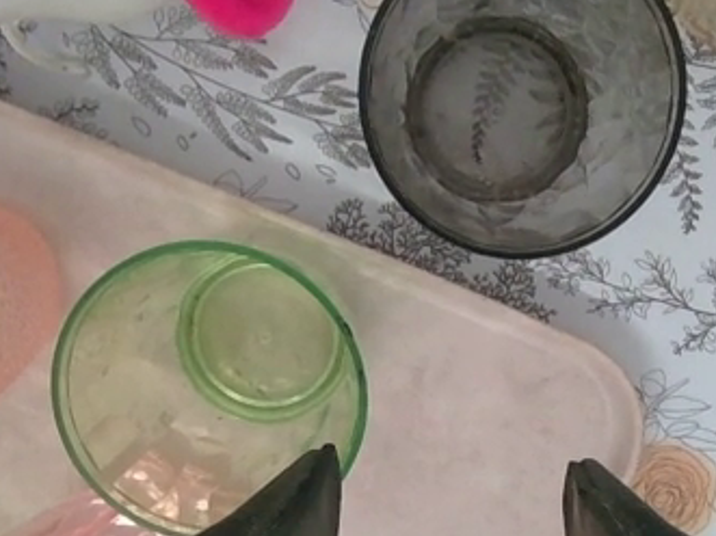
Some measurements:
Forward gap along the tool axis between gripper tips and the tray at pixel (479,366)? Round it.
10 cm ahead.
